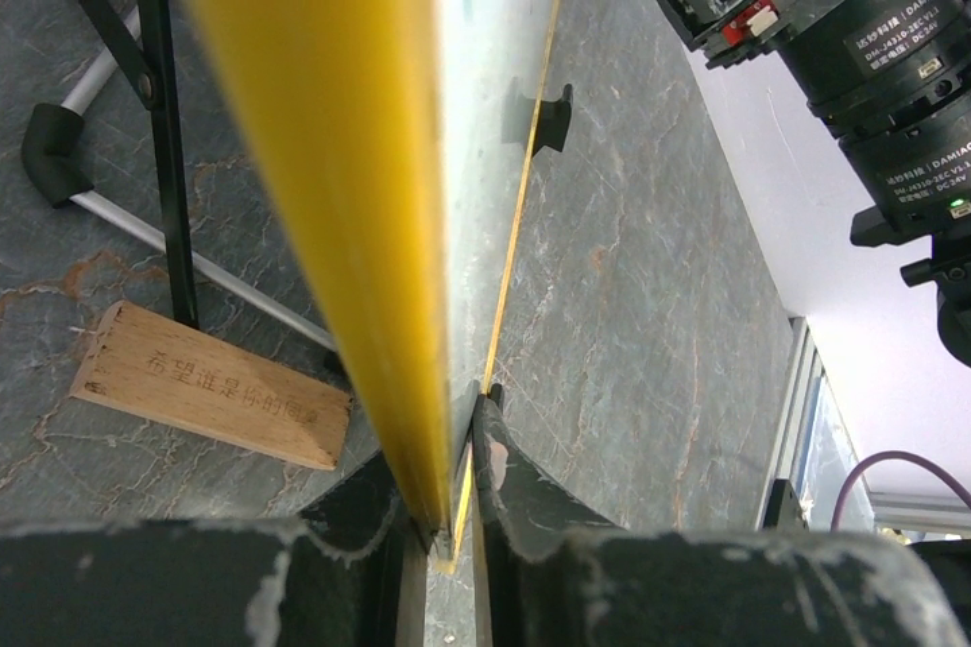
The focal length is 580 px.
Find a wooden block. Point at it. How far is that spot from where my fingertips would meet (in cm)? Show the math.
Where the fingertips would meet: at (447, 398), depth ~ 14.9 cm
Wooden block: at (162, 371), depth ~ 15.1 cm
Forward = object depth - fingertip depth = 15.1 - 14.9 = 0.2 cm
Right of the fingertips ~ -7.4 cm
Down from the fingertips ~ -0.7 cm
Straight-line distance = sqrt(forward**2 + right**2 + down**2) = sqrt(0.2**2 + (-7.4)**2 + (-0.7)**2) = 7.4 cm
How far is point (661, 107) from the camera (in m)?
0.431
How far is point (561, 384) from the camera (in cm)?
29.6
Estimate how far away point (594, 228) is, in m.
0.339
